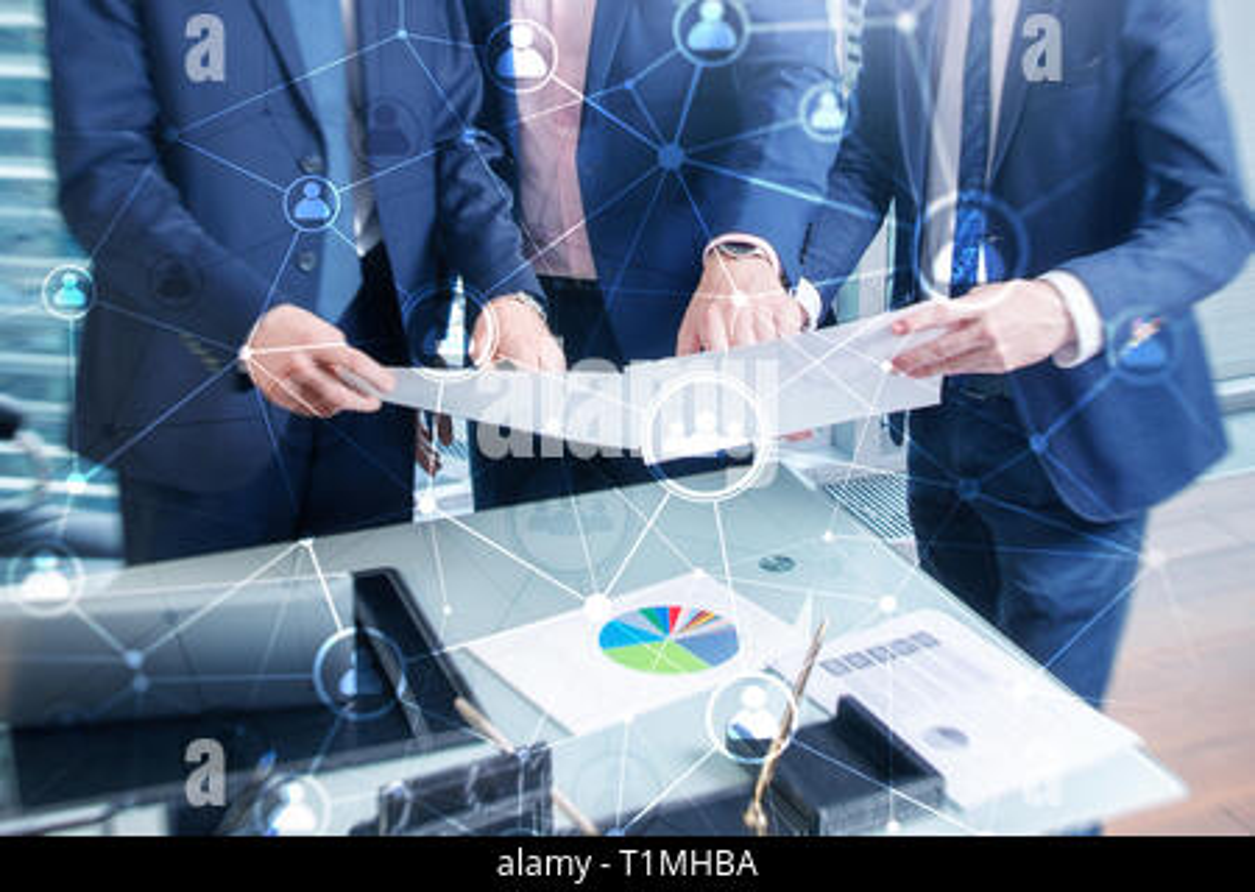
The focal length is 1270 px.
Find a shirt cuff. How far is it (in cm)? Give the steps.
Location: (1077, 319)
Edge pixels: (1069, 274), (1086, 360)
Size in pixels = √((1086 - 1069)² + (360 - 274)²) = 88 px
Real size ≈ 10.0 cm
Depth = focal length · real size / size in pixels = 1270 · 10.0 / 88 = 144.3 cm
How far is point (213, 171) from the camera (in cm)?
141.5
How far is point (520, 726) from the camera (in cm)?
133.6
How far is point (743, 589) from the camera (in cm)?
154.6
